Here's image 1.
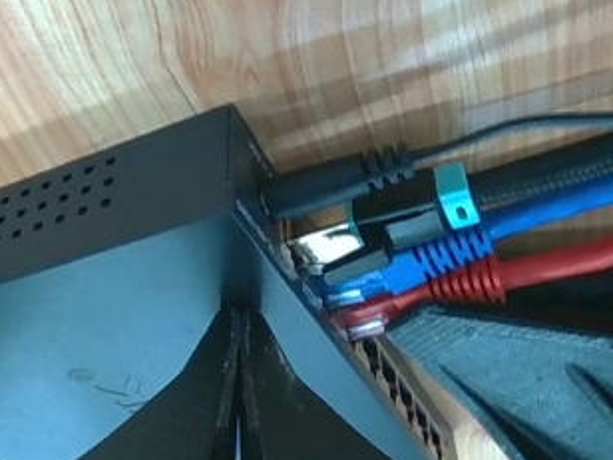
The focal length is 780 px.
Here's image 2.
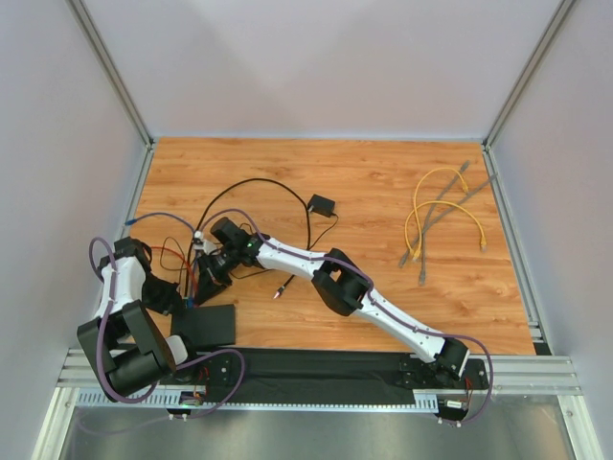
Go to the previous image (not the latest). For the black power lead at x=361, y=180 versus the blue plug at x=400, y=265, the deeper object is the blue plug.
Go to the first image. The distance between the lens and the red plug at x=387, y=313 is 6.5 inches.
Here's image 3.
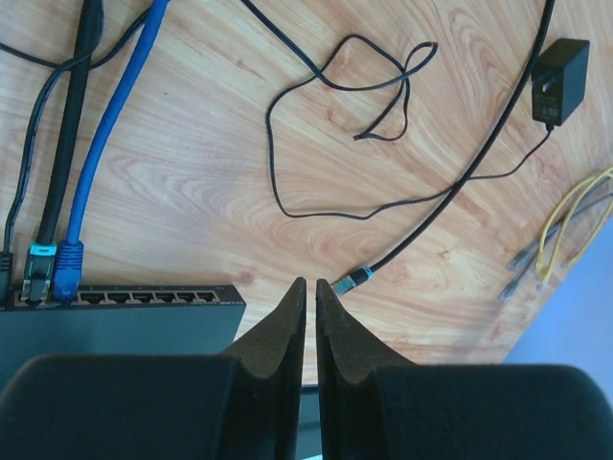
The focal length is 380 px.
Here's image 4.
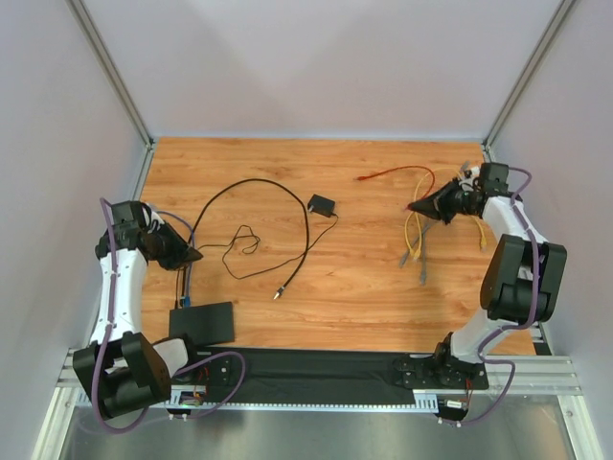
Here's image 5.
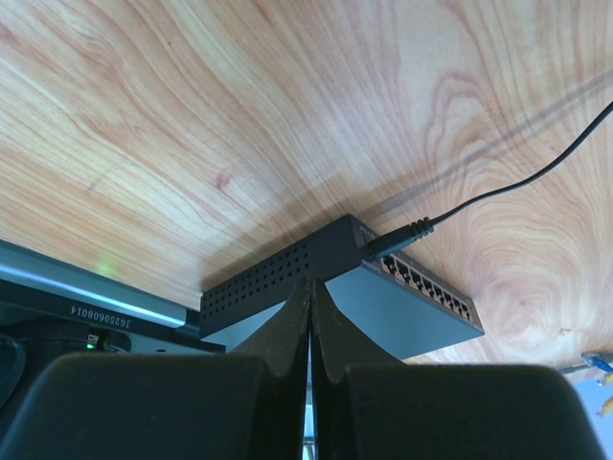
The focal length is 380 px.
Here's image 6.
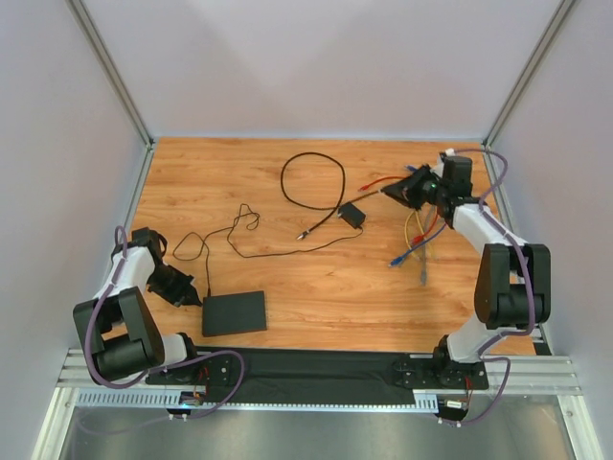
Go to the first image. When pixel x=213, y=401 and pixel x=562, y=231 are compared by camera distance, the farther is pixel x=562, y=231.
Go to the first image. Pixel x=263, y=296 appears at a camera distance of 5.6 inches.
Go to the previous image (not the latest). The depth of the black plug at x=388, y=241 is 5.9 inches.
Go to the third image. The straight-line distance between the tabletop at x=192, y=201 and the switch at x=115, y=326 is 3.5 inches.
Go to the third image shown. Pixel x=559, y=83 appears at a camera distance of 14.1 inches.
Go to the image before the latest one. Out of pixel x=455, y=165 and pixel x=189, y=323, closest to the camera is pixel x=455, y=165.
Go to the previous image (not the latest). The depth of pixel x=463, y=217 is 6.7 inches.
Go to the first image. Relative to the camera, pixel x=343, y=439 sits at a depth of 3.4 inches.
